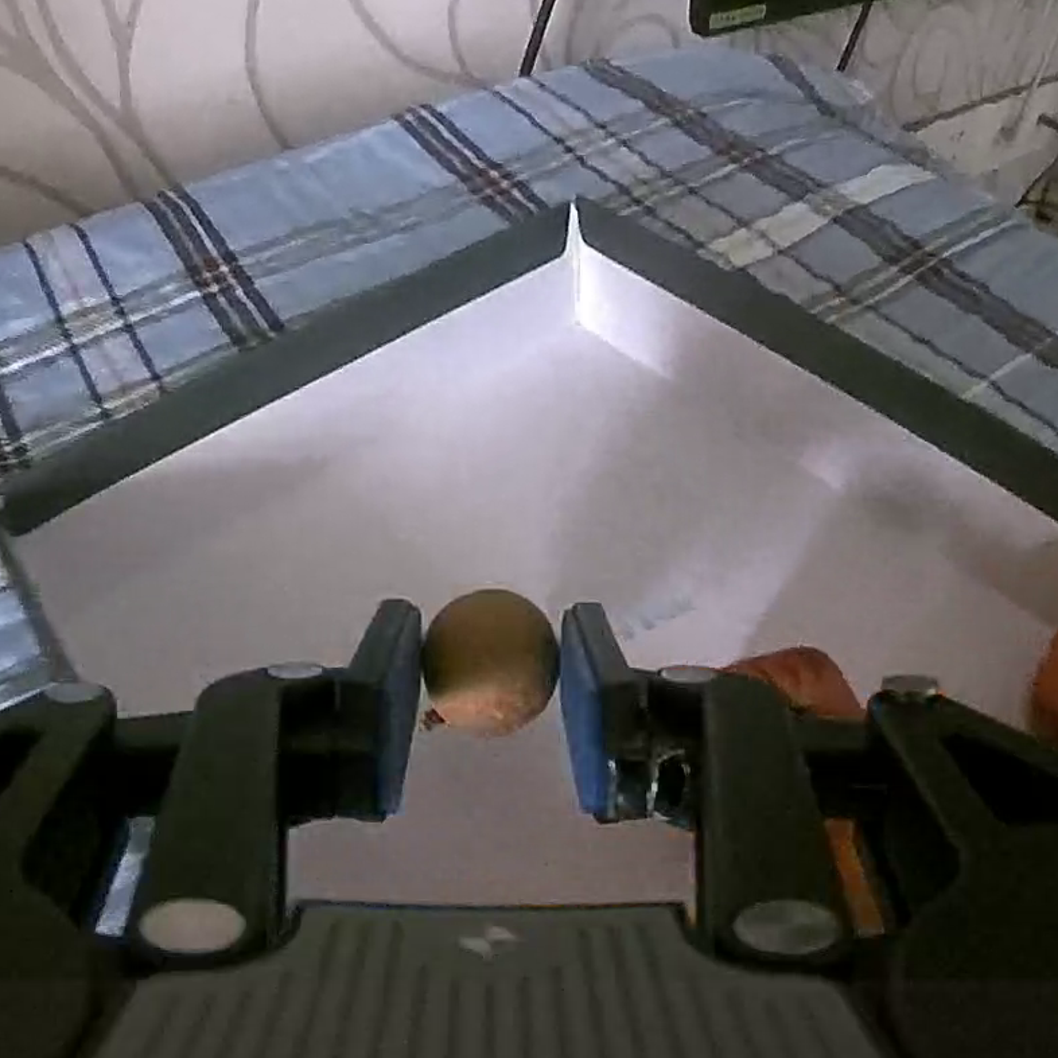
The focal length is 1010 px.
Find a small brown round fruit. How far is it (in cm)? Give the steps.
Location: (491, 662)
Edges: (490, 588), (490, 734)
Span in pixels = 734 - 588 = 146 px
Actual span ≈ 2.0 cm
Depth = focal length * actual span / span in pixels = 1010 * 2.0 / 146 = 13.8 cm
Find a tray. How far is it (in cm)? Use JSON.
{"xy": [277, 357], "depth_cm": 23.3}
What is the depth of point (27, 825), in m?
0.069
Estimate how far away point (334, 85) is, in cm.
50.5
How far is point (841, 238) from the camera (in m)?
0.324
